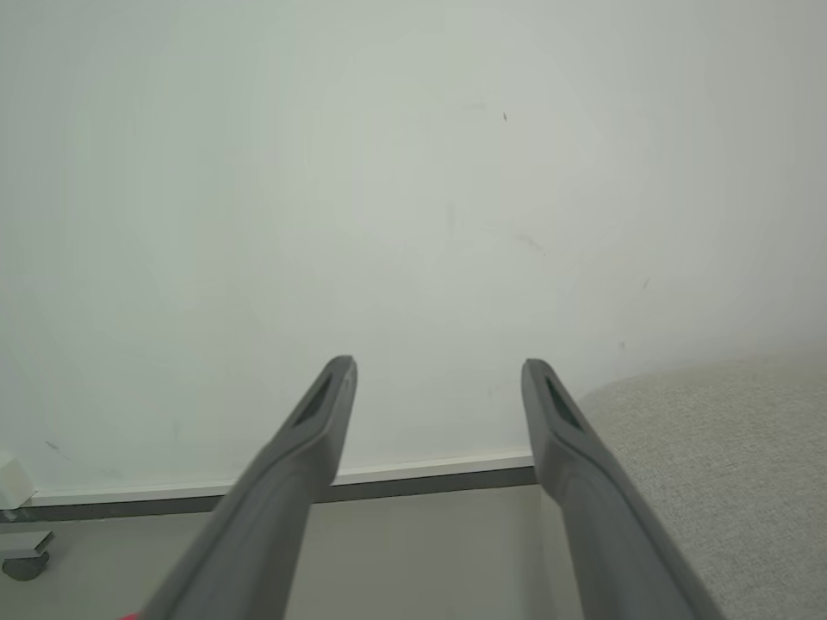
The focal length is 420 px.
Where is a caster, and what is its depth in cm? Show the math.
Pixel: (21, 569)
Endpoints: (4, 573), (46, 563)
Size in pixels = √((46 − 4)² + (573 − 563)²) = 43 px
Real size ≈ 7.1 cm
Depth = focal length × real size ÷ size in pixels = 420 × 7.1 ÷ 43 = 69.3 cm
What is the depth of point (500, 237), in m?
0.579
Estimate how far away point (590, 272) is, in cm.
59.5
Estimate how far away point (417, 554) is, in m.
0.663
